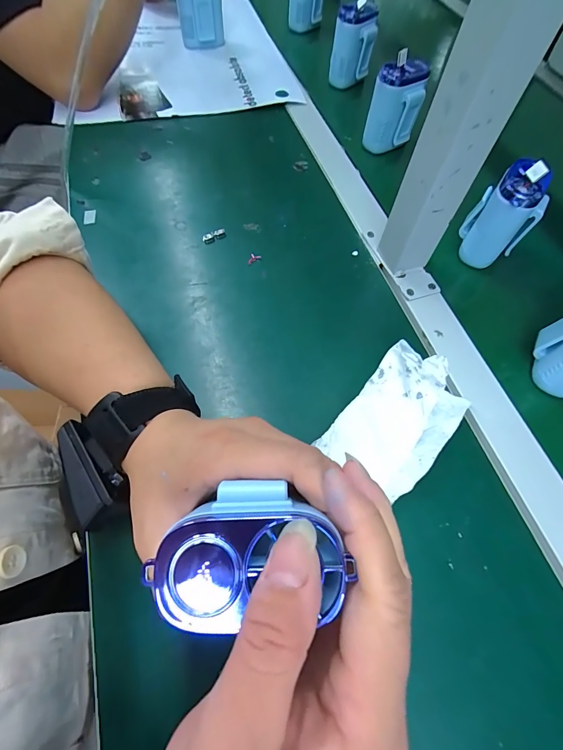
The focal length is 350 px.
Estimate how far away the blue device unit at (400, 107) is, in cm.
42.2
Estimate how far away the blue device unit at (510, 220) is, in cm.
33.1
